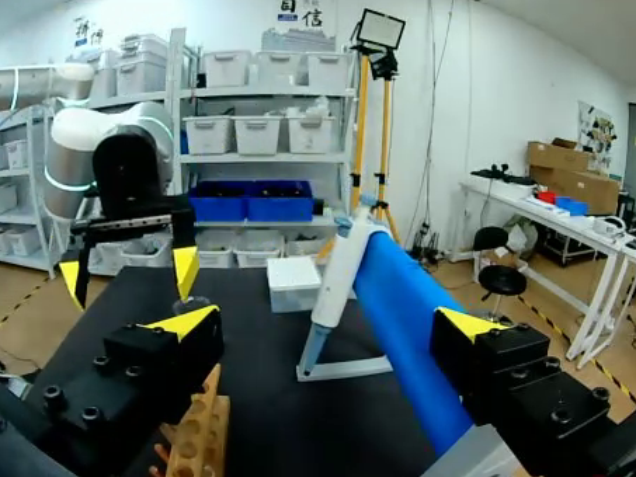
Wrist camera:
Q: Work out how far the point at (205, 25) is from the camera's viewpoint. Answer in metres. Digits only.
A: 1.80
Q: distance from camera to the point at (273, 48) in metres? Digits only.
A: 1.94
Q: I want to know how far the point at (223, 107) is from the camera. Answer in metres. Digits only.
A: 2.01
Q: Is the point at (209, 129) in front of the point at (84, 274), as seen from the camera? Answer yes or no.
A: No
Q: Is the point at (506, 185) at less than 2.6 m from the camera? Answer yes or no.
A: Yes
